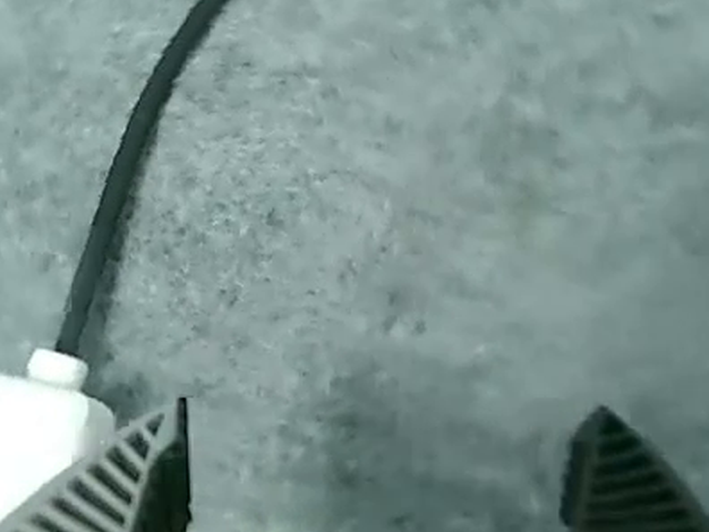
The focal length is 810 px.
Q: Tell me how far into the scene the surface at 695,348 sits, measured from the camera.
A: Maybe 17.3 centimeters.
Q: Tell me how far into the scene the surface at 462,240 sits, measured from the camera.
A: Maybe 18.2 centimeters.
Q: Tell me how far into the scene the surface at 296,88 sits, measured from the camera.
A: Maybe 19.8 centimeters.
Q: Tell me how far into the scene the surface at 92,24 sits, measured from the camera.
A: Maybe 20.6 centimeters.
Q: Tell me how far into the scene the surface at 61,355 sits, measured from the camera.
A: Maybe 16.5 centimeters.
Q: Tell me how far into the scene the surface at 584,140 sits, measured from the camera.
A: Maybe 18.9 centimeters.
